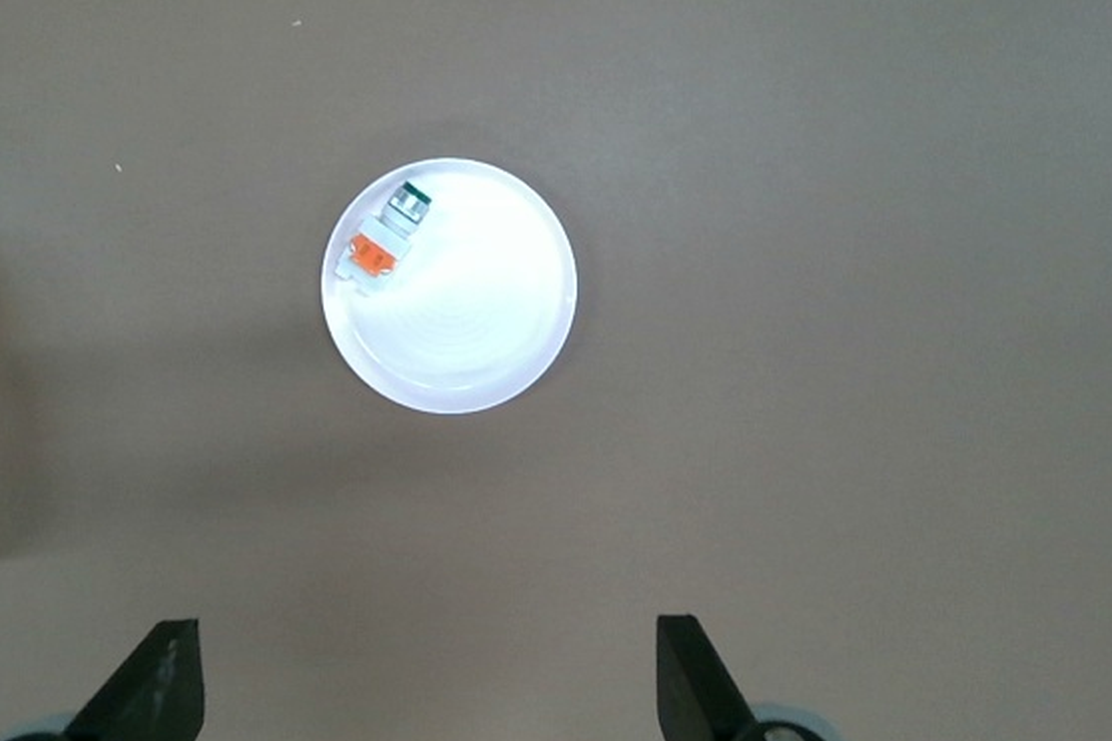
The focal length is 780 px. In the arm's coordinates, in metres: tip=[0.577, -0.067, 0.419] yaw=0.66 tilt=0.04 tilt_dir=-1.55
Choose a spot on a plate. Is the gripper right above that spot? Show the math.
Plate: at (486, 340)
Going straight down, the gripper lands at: (472, 347)
Offset right in the image ≈ 0.010 m
Offset up in the image ≈ 0.005 m
Image right, in the arm's axes = (cos(yaw), sin(yaw)) = (cos(0.66), sin(0.66)) = (0.790, 0.613)
Image up, in the arm's axes = (-sin(yaw), cos(yaw)) = (-0.613, 0.790)
Move = offset right · image right + offset up · image up = 0.010 · (0.790, 0.613) + 0.005 · (-0.613, 0.790) = (0.005, 0.010) m
Target = tip + move = (0.577, -0.067) + (0.005, 0.010) = (0.582, -0.057) m
Length of the move = √(0.005² + 0.010²) = 0.011 m
Lined up (within 0.02 m)? 0.011 < 0.02, so yes
